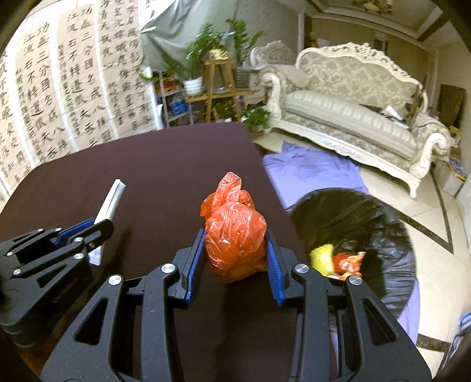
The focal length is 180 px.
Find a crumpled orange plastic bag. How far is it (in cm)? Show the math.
Pixel: (233, 231)
Endpoints: (205, 231), (265, 222)
Size in the image = sqrt((265 - 205)**2 + (231 - 222)**2) = 61 px
Real size ~ 3.7 cm
Distance from the camera = focal length * real size / size in the image = 180 * 3.7 / 61 = 10.9 cm
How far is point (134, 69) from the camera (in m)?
0.84
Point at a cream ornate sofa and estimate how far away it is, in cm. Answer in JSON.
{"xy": [353, 108], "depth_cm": 114.1}
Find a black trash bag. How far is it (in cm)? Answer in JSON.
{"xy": [353, 223], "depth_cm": 33.2}
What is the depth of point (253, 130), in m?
1.54
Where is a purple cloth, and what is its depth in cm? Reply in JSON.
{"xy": [311, 170], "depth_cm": 128.2}
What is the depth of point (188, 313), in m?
0.12
